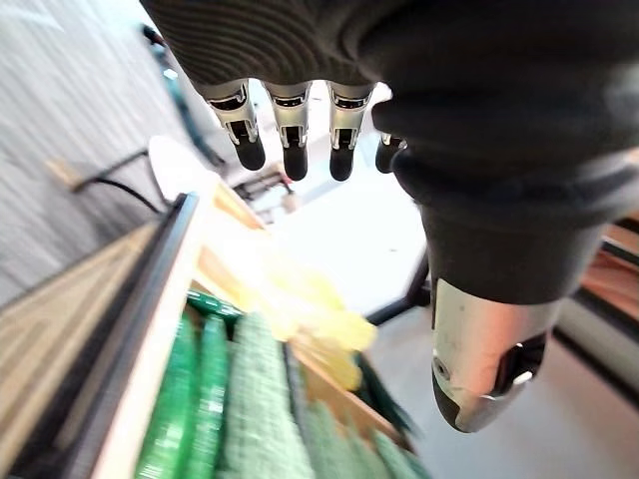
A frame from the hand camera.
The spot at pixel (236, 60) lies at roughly 8.3cm from the camera.
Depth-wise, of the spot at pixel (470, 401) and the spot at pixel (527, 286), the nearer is the spot at pixel (527, 286).
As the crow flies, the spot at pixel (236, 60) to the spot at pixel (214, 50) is 0.6cm.
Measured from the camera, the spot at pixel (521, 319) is 7.7cm away.
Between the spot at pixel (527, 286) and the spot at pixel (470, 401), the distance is 4.9cm.
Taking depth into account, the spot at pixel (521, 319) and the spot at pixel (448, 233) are 3.0cm apart.
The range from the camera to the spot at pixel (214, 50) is 8.1cm.
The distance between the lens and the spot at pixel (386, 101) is 6.6cm.
